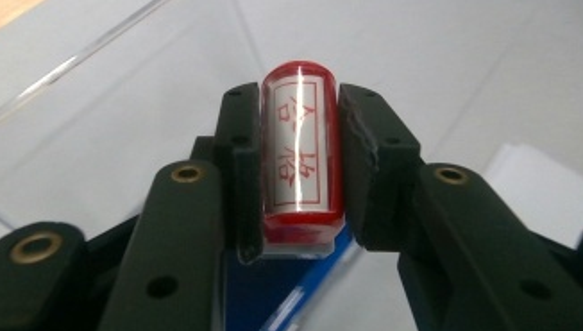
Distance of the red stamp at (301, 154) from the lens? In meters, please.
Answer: About 0.10 m
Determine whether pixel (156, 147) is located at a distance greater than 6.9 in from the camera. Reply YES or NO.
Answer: YES
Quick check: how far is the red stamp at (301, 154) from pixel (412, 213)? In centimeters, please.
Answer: About 3 cm
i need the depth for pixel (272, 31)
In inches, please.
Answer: About 11 in
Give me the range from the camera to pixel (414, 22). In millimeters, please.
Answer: About 279 mm
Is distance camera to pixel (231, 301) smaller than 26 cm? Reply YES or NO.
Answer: YES
